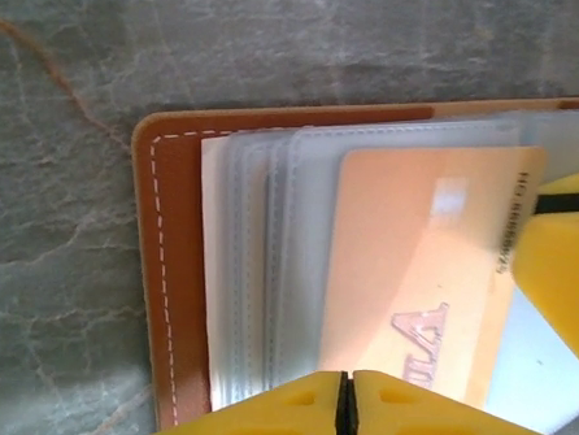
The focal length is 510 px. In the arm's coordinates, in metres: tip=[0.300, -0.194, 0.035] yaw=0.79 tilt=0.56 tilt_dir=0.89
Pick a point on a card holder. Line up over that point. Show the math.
Card holder: at (172, 256)
Spot straight below the gripper: (303, 344)
Offset right in the picture: about -0.023 m
Offset up in the picture: about 0.026 m
Picture right, in the arm's axes = (cos(yaw), sin(yaw)) = (cos(0.79), sin(0.79)) = (0.704, 0.710)
Picture up, in the arm's axes = (-sin(yaw), cos(yaw)) = (-0.710, 0.704)
Move = offset right * picture right + offset up * picture up = -0.023 * (0.704, 0.710) + 0.026 * (-0.710, 0.704) = (-0.035, 0.002) m
New position = tip + move = (0.300, -0.194) + (-0.035, 0.002) = (0.265, -0.192) m
Distance to move = sqrt((-0.035)^2 + 0.002^2) = 0.035 m
Already lined up (within 0.02 m)? 0.035 >= 0.02, so no
